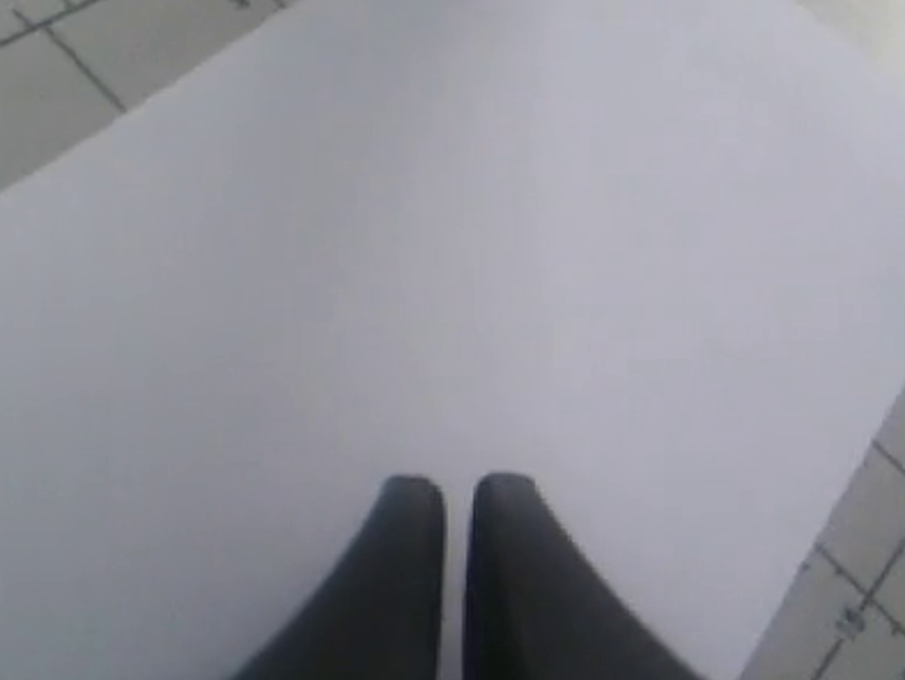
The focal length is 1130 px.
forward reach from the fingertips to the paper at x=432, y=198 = 2.3 inches.
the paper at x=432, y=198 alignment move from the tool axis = Left 0.3 inches / up 1.1 inches.
